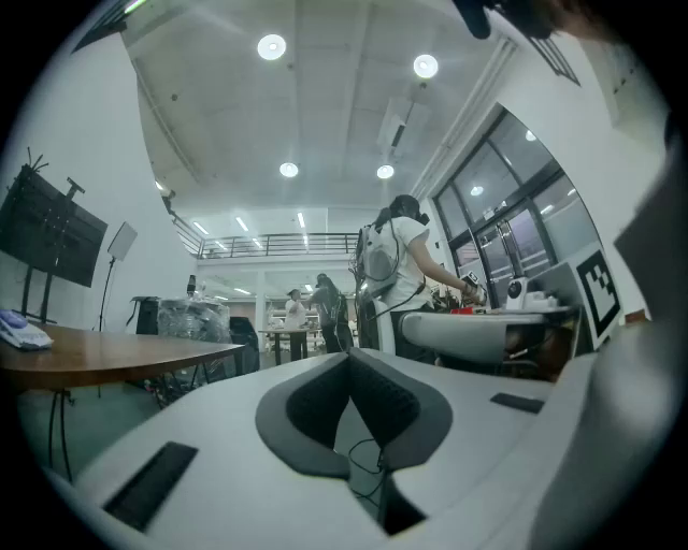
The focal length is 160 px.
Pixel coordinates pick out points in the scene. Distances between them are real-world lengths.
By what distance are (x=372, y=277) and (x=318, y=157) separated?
5.07m

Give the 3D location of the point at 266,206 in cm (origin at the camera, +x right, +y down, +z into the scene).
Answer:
(-309.6, -253.7, 570.3)

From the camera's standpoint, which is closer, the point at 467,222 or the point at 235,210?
the point at 467,222

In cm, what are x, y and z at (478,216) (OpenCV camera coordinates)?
(316.5, -131.1, 308.7)

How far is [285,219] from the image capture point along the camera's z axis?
6.57m

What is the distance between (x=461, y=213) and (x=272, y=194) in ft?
19.92

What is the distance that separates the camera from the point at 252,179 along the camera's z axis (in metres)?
4.57

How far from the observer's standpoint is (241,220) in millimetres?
6150

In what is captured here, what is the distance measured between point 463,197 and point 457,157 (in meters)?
1.03

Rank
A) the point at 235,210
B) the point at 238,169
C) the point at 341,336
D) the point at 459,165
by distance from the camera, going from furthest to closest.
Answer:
the point at 235,210, the point at 238,169, the point at 459,165, the point at 341,336

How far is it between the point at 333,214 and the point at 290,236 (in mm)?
1890

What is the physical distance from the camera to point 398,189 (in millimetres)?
5249

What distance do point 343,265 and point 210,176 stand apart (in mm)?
5456

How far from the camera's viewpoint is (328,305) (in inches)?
90.59

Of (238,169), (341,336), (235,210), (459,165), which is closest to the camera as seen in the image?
(341,336)

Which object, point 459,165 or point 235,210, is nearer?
point 459,165

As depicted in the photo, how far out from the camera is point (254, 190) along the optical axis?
4.95 meters

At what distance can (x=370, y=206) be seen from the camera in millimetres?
6208

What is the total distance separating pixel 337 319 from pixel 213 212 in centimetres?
694.3

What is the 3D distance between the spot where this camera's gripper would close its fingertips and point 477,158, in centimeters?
481.6

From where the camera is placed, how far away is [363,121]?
3.32 m

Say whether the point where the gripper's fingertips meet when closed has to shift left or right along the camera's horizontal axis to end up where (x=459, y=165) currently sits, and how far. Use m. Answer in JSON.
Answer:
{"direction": "right", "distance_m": 2.903}

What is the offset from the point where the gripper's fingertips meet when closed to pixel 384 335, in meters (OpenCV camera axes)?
(0.158, 0.222, 0.545)

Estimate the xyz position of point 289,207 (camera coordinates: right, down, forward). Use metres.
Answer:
(-2.195, -2.519, 5.951)

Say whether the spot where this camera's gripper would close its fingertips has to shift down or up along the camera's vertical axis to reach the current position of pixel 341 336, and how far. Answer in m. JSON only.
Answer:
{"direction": "down", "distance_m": 0.792}

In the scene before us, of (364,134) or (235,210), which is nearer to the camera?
(364,134)

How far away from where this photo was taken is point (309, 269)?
465.5cm
